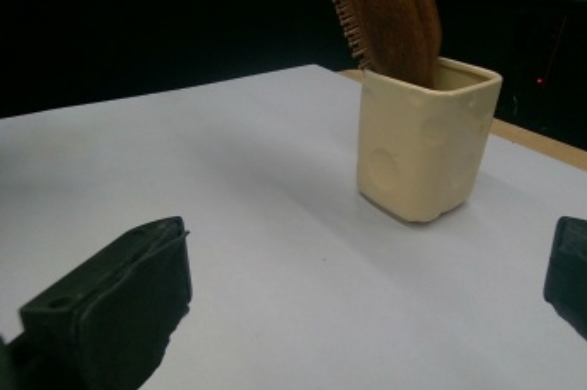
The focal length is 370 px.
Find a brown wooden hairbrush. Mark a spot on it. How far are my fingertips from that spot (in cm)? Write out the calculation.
Where the fingertips would meet: at (364, 225), depth ≈ 11.2 cm
Brown wooden hairbrush: at (393, 28), depth ≈ 25.3 cm
Ahead = object depth - fingertip depth = 25.3 - 11.2 = 14.1 cm
Right of the fingertips ≈ 3.1 cm
Down from the fingertips ≈ -12.7 cm
Distance = √(ahead² + right² + down²) = √(14.1² + 3.1² + (-12.7)²) = 19.2 cm
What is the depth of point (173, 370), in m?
0.19
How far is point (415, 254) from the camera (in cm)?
26.9
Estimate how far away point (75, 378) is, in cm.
5.6
